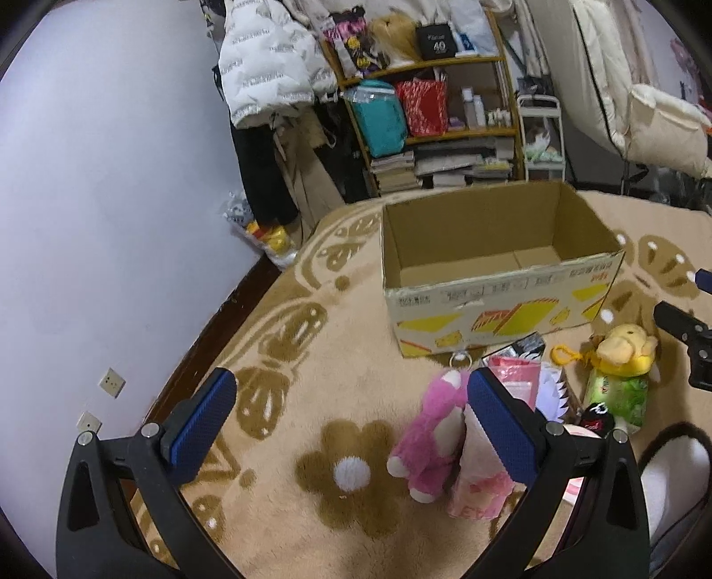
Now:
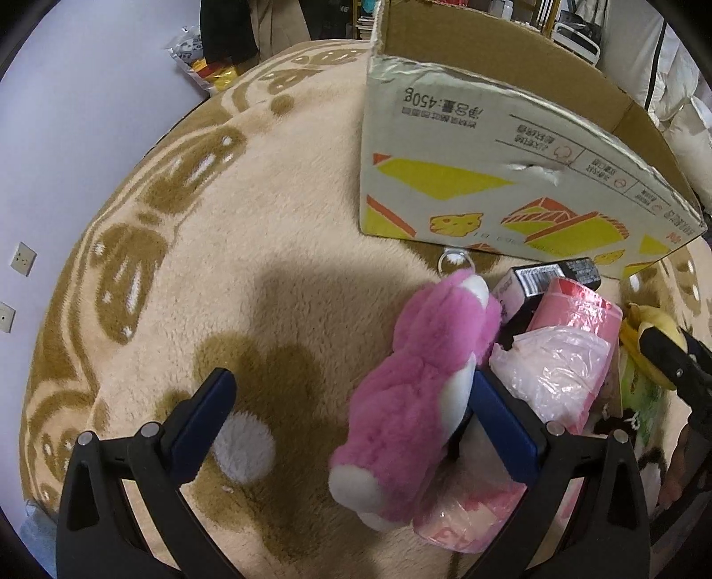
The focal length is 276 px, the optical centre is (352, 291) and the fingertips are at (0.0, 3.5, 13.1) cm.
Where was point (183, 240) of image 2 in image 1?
[302, 376]
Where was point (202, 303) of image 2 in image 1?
[321, 407]
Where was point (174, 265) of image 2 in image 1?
[299, 390]
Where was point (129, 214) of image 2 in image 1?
[256, 361]
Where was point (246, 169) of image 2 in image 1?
[333, 331]
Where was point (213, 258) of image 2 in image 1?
[324, 383]
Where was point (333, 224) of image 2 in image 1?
[388, 356]
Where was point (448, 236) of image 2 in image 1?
[449, 346]
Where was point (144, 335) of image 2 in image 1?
[283, 429]
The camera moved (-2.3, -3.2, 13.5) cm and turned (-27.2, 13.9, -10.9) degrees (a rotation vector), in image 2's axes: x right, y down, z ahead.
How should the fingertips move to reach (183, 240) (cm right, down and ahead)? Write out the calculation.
Same point in image 1: (302, 376)
Lens distortion: too large to triangulate
Depth ~ 16.2 cm
Right of the camera ~ -11.6 cm
Down from the camera ~ -3.5 cm
Offset = (right, down, depth) - fingertips = (-11.6, -3.5, 16.2) - (0.0, 3.5, 13.1) = (-11.6, -7.0, 3.1) cm
Between the fingers? no
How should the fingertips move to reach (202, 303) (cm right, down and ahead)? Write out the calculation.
Same point in image 1: (321, 407)
Lens distortion: too large to triangulate
Depth ~ 14.7 cm
Right of the camera ~ -9.0 cm
Down from the camera ~ 0.7 cm
Offset = (right, down, depth) - fingertips = (-9.0, 0.7, 14.7) - (0.0, 3.5, 13.1) = (-9.0, -2.8, 1.6) cm
Between the fingers? no
